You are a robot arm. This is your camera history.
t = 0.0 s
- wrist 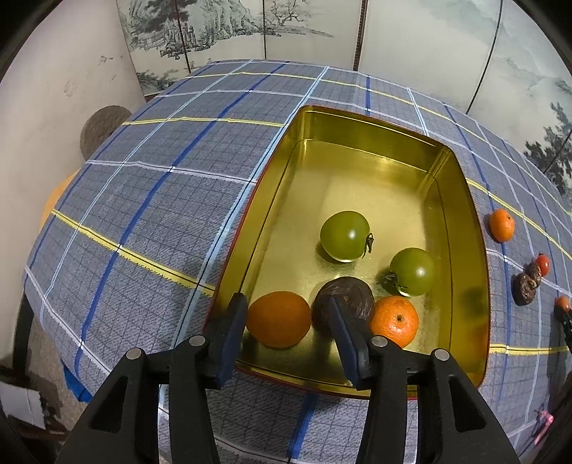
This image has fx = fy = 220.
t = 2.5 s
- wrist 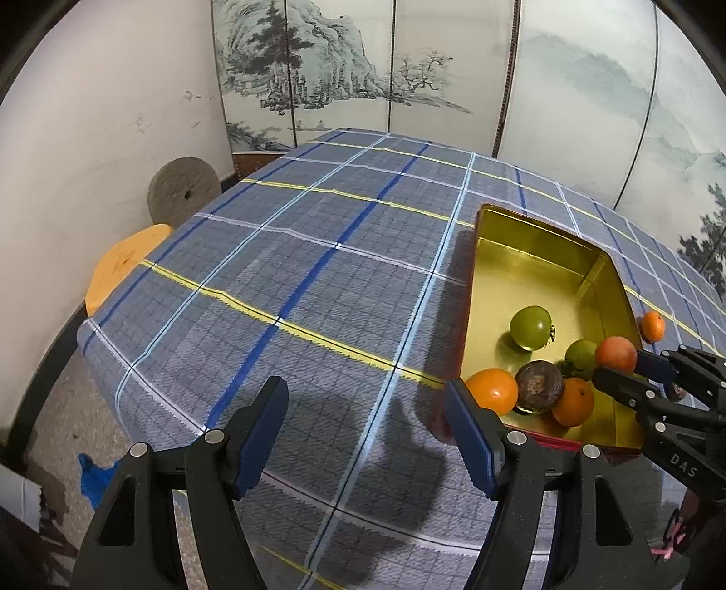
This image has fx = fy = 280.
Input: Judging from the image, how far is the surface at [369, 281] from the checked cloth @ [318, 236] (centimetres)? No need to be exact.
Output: roughly 9 cm
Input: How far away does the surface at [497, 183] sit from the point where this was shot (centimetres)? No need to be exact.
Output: roughly 43 cm
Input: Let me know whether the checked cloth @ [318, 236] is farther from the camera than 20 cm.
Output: yes
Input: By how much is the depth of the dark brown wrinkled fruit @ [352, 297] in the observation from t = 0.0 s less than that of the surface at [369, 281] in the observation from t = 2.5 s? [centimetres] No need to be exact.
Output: 13 cm
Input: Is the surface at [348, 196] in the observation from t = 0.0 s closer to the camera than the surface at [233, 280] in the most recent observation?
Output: yes
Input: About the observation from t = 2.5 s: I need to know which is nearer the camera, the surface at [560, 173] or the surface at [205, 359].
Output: the surface at [205, 359]
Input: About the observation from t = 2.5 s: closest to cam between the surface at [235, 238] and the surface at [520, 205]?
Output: the surface at [235, 238]
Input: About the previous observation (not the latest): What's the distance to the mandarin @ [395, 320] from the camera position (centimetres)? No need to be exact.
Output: roughly 12 cm
